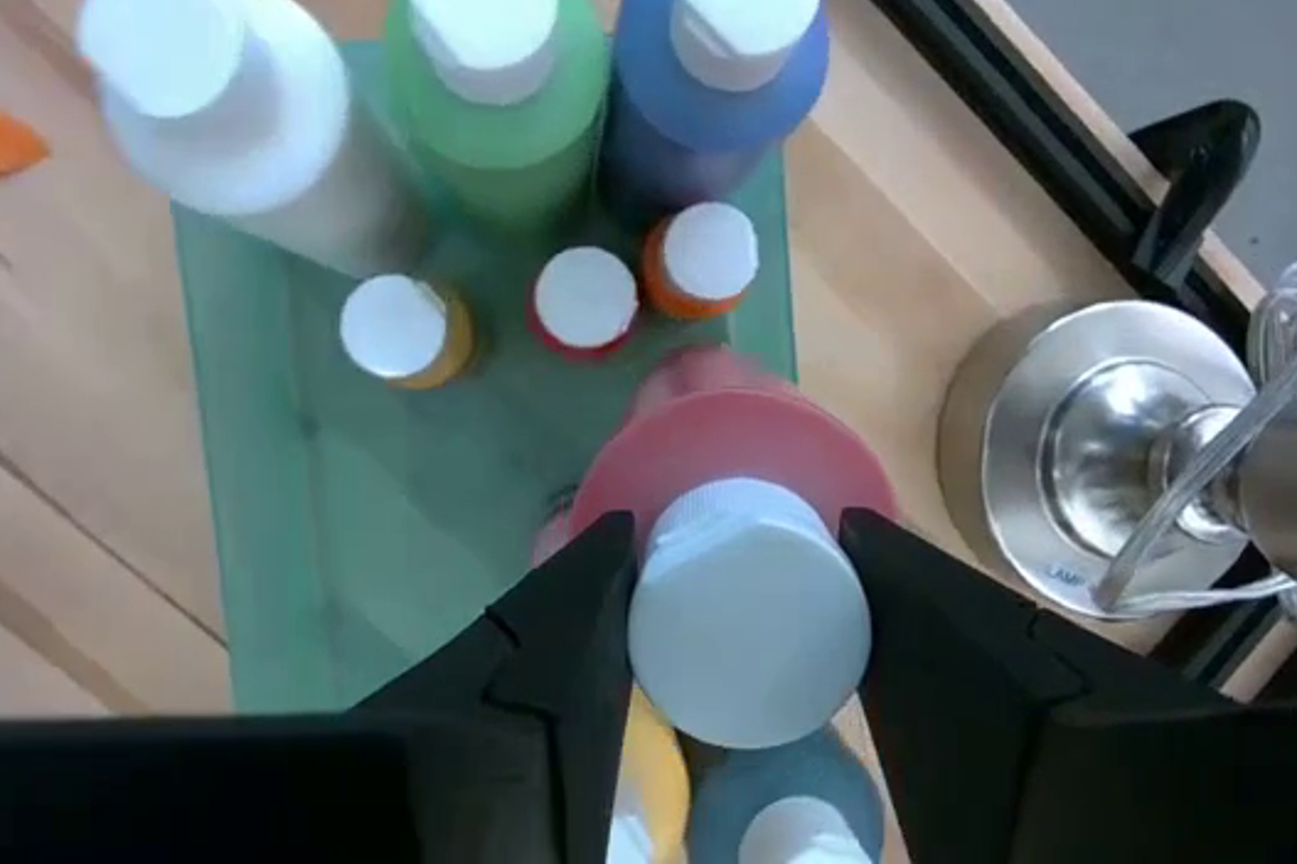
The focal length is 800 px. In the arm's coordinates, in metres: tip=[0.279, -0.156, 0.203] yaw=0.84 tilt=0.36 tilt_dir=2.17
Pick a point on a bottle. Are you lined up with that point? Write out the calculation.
Bottle: at (498, 55)
Where the gripper would land: (755, 552)
Gap right in the picture: about -0.041 m
Gap up in the picture: about 0.086 m
Picture right, in the arm's axes = (cos(yaw), sin(yaw)) = (cos(0.84), sin(0.84)) = (0.667, 0.745)
Picture up, in the arm's axes = (-sin(yaw), cos(yaw)) = (-0.745, 0.667)
Move = gap right * picture right + gap up * picture up = -0.041 * (0.667, 0.745) + 0.086 * (-0.745, 0.667) = (-0.091, 0.027) m
New position = tip + move = (0.279, -0.156) + (-0.091, 0.027) = (0.188, -0.129) m
Length of the move = sqrt((-0.091)^2 + 0.027^2) = 0.095 m
Lined up (within 0.02 m)? 0.095 >= 0.02, so no
